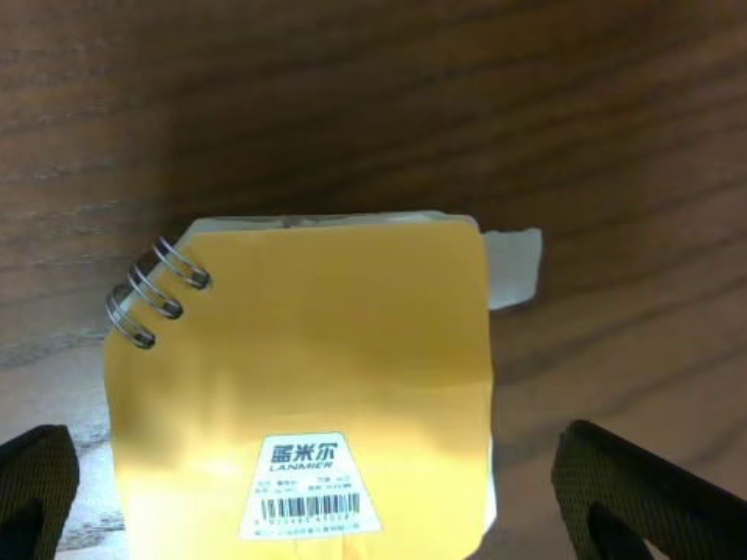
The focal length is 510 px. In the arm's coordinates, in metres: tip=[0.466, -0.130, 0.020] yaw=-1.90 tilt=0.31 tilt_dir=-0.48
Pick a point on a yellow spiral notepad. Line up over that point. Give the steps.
Yellow spiral notepad: at (301, 366)
Spot straight below the gripper: (309, 452)
Gap right in the picture ≈ -0.002 m
Gap up in the picture ≈ 0.017 m
Picture right, in the arm's axes = (cos(yaw), sin(yaw)) = (cos(-1.90), sin(-1.90)) = (-0.323, -0.946)
Picture up, in the arm's axes = (-sin(yaw), cos(yaw)) = (0.946, -0.323)
Move = gap right × picture right + gap up × picture up = -0.002 × (-0.323, -0.946) + 0.017 × (0.946, -0.323) = (0.017, -0.004) m
New position = tip + move = (0.466, -0.130) + (0.017, -0.004) = (0.483, -0.134) m
Length of the move = √(0.017² + (-0.004)²) = 0.017 m
Lined up before moving (within 0.02 m)? 0.017 < 0.02, so yes
